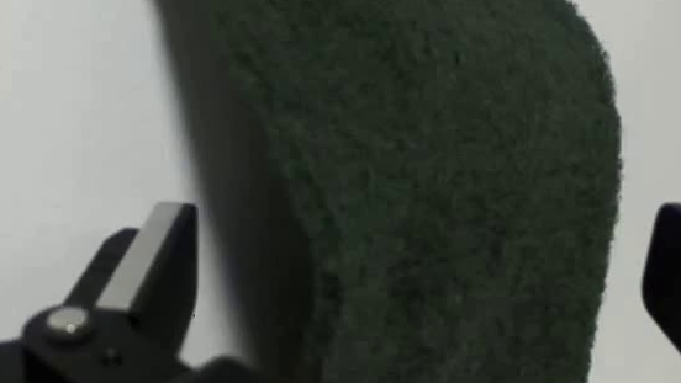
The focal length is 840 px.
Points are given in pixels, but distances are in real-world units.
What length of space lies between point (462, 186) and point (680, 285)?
4.2 centimetres

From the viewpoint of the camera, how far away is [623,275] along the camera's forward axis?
0.292 metres

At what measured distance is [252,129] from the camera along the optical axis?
170mm

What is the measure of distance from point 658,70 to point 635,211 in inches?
2.07

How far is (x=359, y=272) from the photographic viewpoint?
0.490 ft

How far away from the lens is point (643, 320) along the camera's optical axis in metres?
0.304

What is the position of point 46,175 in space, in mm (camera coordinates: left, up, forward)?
(49, 3, 135)

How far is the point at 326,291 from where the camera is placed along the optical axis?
5.80 inches

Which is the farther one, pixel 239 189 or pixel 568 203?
pixel 568 203

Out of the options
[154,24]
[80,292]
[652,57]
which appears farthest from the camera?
[652,57]

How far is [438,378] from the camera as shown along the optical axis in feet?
0.613

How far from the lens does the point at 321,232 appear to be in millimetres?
142

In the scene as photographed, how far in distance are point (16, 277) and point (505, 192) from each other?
10.3 centimetres

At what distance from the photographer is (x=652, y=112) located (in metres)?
0.309

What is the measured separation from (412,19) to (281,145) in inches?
1.79

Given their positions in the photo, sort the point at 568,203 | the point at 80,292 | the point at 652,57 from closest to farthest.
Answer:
the point at 80,292 → the point at 568,203 → the point at 652,57

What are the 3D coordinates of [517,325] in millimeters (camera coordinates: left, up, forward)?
(-40, -31, 208)

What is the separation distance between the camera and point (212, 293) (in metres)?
0.162

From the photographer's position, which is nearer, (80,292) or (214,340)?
(80,292)

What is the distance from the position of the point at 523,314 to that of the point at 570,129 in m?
0.045

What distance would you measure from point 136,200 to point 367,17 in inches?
2.14

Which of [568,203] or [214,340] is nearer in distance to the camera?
[214,340]

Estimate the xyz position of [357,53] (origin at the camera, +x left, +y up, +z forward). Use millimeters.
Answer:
(-3, 25, 156)
